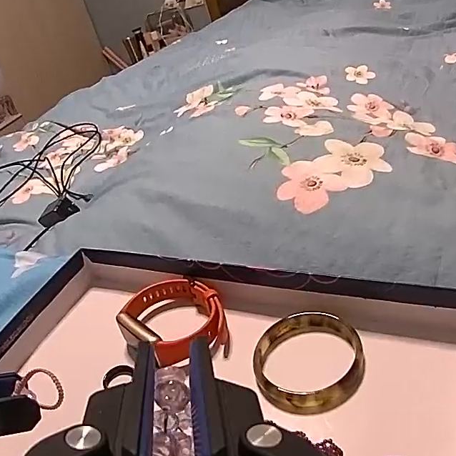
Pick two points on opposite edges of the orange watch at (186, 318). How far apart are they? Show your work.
Physical span ≈ 6.4 cm
Edges: (122, 332), (224, 311)
Span in pixels = √((224 - 122)² + (332 - 311)²) = 104 px
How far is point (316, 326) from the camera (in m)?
0.249
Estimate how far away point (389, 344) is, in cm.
22.0
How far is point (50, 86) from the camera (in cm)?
255.7
